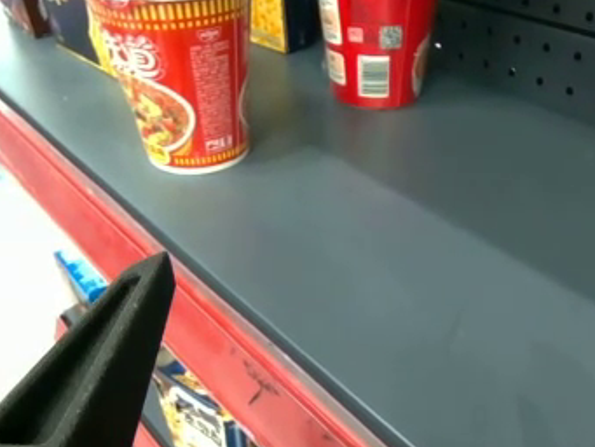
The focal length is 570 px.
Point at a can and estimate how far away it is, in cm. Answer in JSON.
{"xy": [376, 9], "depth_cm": 38.9}
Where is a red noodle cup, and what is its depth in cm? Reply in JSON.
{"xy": [173, 20], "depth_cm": 30.3}
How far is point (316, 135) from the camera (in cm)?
40.2
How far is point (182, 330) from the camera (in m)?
0.312
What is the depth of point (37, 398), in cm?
8.4
